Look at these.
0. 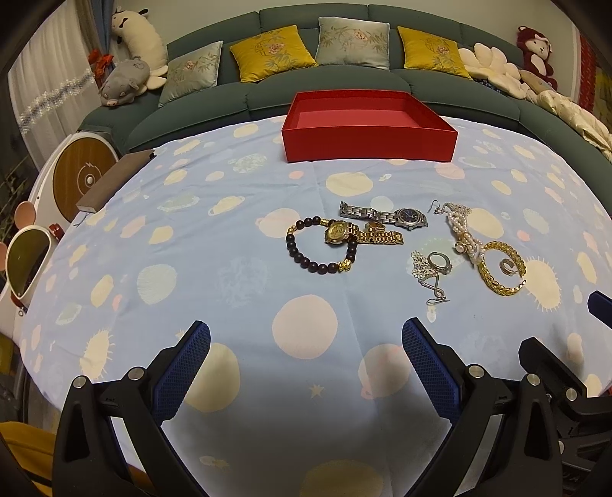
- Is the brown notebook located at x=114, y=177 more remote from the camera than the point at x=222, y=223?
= yes
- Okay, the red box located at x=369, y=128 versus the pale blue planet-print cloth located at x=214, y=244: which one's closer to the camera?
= pale blue planet-print cloth
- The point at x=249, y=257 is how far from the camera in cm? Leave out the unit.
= 20.8
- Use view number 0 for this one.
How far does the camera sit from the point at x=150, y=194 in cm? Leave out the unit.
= 31.6
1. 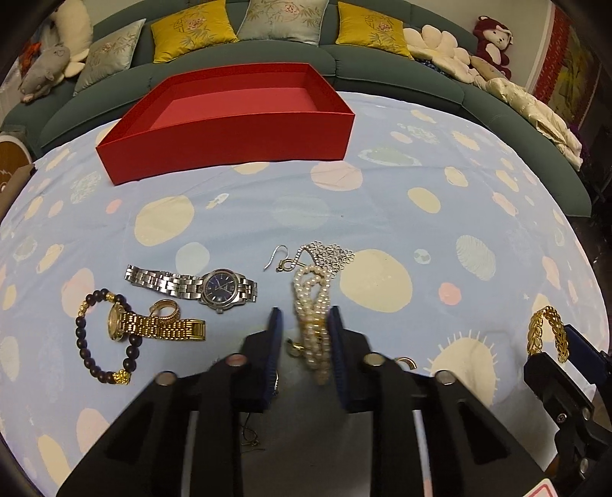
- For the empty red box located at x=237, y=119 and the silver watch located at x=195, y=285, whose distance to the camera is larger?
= empty red box
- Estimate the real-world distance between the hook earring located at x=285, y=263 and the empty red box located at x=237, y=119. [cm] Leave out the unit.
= 12.1
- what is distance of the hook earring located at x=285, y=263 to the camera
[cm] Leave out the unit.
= 14.6
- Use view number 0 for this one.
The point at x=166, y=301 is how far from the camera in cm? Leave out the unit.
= 18.6
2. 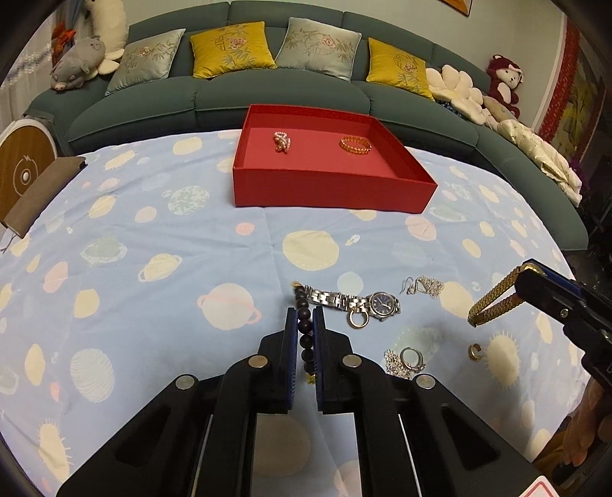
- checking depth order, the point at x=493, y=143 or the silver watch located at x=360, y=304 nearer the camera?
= silver watch located at x=360, y=304
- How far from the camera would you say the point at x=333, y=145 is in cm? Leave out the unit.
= 37.8
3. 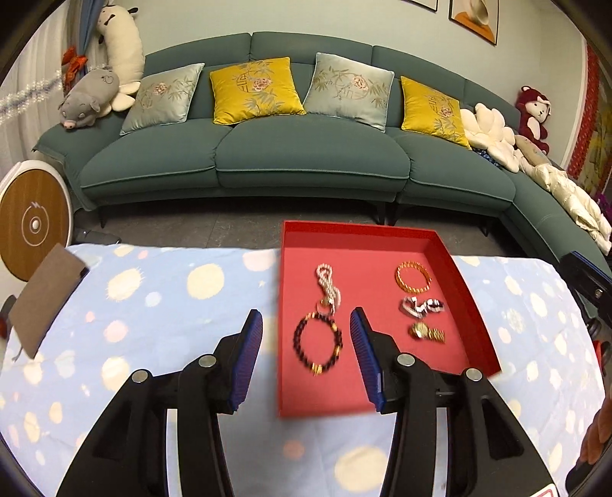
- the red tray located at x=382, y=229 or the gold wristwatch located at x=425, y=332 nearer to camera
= gold wristwatch
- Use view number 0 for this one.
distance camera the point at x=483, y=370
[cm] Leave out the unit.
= 6.1
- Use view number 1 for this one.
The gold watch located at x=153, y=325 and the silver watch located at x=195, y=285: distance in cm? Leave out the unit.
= 3.6
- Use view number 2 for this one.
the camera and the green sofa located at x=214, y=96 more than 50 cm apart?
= yes
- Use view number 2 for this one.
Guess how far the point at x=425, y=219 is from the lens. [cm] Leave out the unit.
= 28.6
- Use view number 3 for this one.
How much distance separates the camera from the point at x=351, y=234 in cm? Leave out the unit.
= 33.5
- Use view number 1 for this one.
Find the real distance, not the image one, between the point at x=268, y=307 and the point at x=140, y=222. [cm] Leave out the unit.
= 12.5
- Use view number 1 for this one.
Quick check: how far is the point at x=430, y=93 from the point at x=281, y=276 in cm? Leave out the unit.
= 111.1
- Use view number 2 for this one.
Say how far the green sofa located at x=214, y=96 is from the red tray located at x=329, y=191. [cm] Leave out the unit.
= 78.7
